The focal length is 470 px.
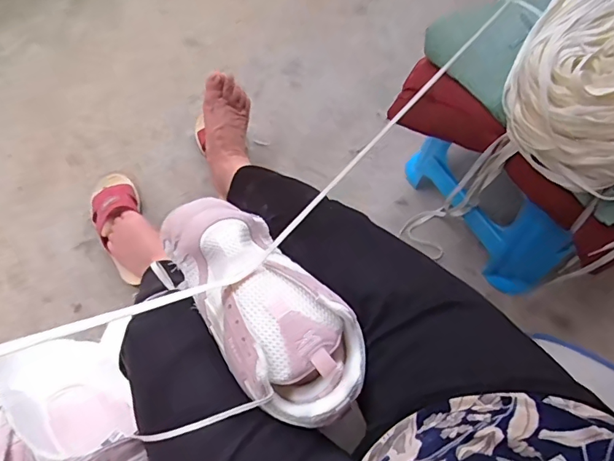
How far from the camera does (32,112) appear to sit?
100.6 centimetres

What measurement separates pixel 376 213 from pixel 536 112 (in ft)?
1.33

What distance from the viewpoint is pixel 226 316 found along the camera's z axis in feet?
1.34

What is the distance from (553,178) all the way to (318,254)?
29.0cm

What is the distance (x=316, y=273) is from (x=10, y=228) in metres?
0.72

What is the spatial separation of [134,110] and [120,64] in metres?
0.13

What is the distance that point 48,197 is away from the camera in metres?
0.92

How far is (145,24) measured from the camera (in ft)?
3.46

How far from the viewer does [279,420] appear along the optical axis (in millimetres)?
405

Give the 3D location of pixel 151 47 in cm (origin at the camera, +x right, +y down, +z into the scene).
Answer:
(-33.9, -39.9, 104.0)

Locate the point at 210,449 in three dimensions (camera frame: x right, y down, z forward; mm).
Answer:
(-75, 171, 372)

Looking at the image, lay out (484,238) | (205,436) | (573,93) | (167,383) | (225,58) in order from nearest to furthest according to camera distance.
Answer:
(205,436) < (167,383) < (573,93) < (484,238) < (225,58)

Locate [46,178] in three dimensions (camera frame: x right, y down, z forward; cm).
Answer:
(-50.6, -10.1, 94.0)

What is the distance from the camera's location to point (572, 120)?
1.557ft

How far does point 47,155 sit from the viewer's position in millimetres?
961

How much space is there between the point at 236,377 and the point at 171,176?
1.984 feet

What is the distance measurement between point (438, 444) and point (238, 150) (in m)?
0.58

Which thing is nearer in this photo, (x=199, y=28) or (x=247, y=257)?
(x=247, y=257)

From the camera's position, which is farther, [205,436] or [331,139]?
[331,139]

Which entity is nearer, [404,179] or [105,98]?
[404,179]

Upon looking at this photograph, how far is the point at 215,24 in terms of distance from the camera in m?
1.01

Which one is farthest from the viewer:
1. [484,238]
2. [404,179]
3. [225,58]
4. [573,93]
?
[225,58]

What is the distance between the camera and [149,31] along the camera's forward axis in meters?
1.05
